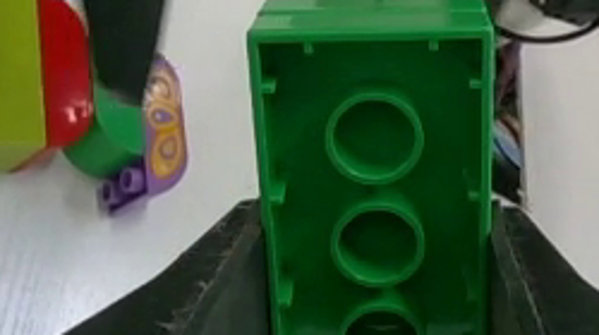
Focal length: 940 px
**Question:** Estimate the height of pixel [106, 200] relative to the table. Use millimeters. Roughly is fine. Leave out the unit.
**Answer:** 0

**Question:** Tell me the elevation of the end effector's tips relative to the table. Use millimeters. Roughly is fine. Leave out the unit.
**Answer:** 226

